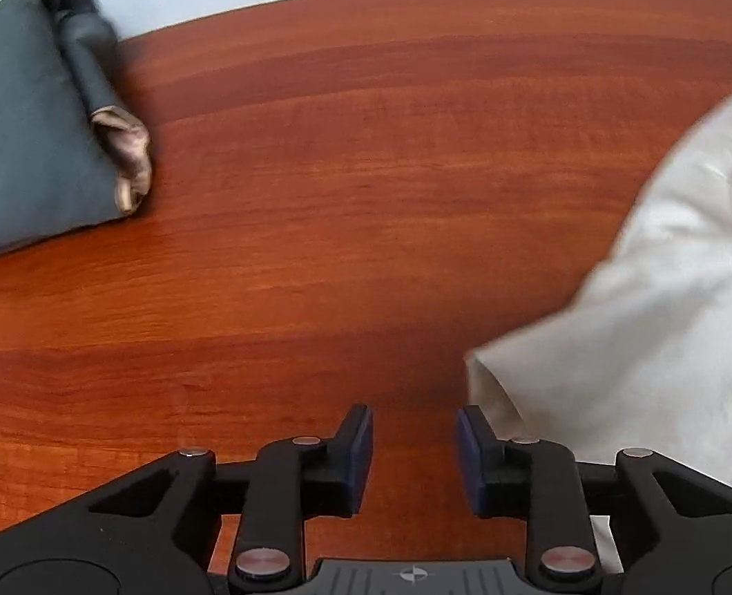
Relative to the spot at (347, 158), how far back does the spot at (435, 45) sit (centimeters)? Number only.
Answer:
5.0
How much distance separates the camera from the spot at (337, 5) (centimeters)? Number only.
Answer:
41.0
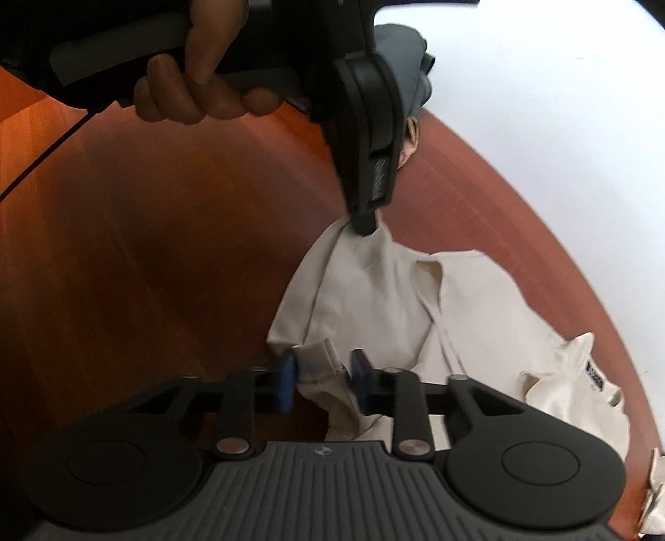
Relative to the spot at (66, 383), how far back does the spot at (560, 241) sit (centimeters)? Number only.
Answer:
25.5
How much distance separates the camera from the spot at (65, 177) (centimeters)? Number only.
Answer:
21.2
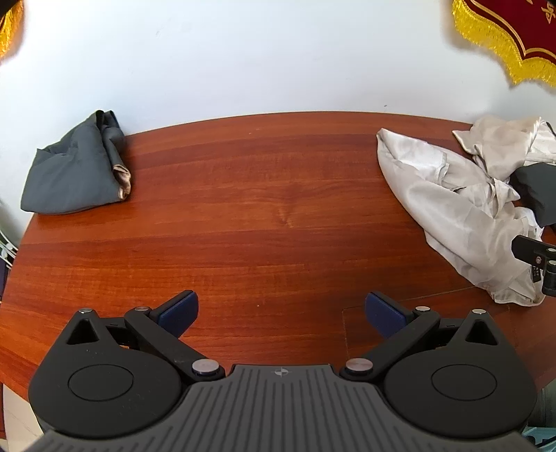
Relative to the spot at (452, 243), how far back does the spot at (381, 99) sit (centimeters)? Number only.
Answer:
21.7
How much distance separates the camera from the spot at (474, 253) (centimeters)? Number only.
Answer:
32.8
